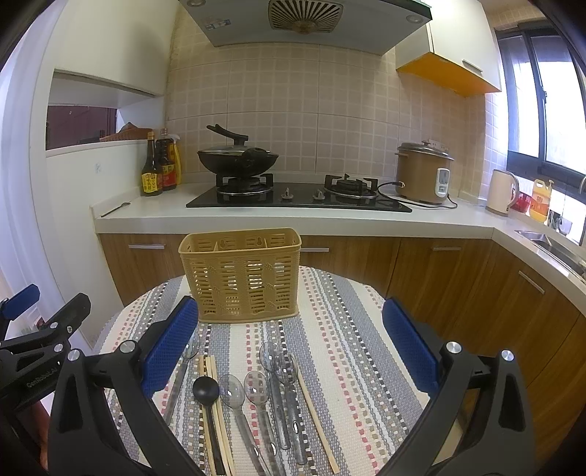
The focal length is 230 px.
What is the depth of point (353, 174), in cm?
111.4
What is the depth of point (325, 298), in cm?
43.5
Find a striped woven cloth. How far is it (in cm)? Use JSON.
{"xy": [352, 330], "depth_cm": 35.5}
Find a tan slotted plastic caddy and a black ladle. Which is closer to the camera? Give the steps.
Tan slotted plastic caddy: pixel (240, 278), depth ~ 33.2 cm
Black ladle: pixel (206, 390), depth ~ 22.3 cm
Compare the depths: 22.3 < 33.2
Closer to the camera: black ladle
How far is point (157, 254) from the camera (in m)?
0.604
